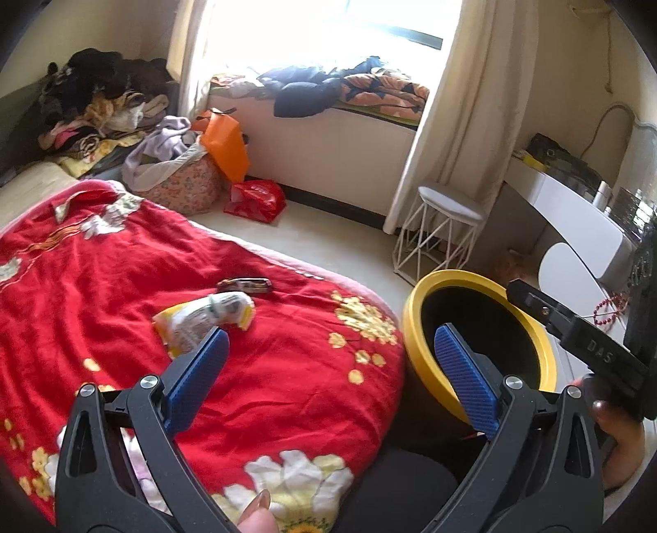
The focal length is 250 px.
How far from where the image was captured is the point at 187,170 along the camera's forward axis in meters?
1.089

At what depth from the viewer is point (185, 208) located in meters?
1.208

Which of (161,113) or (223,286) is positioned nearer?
(223,286)

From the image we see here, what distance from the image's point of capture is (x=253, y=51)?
4.358ft

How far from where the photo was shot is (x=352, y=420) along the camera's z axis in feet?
0.634

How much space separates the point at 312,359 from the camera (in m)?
0.230

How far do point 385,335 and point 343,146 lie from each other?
1.255 meters

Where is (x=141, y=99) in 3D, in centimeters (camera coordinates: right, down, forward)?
(-112.6, -98.2, 96.8)

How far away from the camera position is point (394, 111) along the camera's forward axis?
3.647 ft

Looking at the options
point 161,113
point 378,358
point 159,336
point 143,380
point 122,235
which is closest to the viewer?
point 143,380

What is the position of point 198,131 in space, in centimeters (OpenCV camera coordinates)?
(-74.8, -75.1, 118.0)

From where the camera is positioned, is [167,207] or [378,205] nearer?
[167,207]

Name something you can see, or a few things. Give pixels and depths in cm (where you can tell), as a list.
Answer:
- dark wrapper (246, 285): 28.1 cm
- red floral blanket (122, 287): 22.3 cm
- bin (477, 340): 39.5 cm
- white desk (574, 212)

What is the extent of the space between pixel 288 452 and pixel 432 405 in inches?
6.75

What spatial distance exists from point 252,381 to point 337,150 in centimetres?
135.7

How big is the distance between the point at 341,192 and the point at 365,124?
0.437 meters

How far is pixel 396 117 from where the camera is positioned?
3.702ft

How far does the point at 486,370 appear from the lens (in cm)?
7.2
